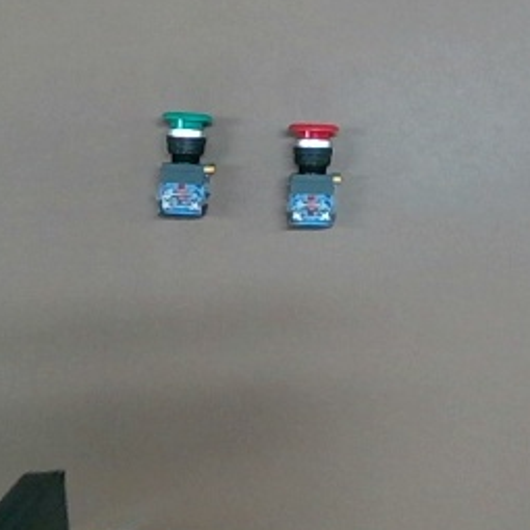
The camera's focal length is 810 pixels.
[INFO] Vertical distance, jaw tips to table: 46.7 cm.
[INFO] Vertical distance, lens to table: 63.1 cm.
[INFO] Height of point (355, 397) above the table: 0.0 cm.
